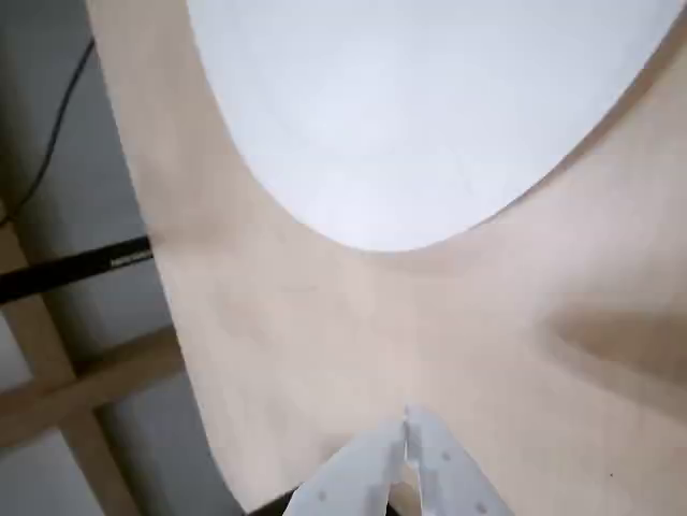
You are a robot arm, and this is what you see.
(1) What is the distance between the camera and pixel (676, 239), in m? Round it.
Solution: 0.09
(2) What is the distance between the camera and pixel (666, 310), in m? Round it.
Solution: 0.09
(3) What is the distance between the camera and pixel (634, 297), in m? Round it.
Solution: 0.10
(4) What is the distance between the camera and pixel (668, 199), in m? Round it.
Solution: 0.08
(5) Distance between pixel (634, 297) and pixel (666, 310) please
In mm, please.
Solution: 7
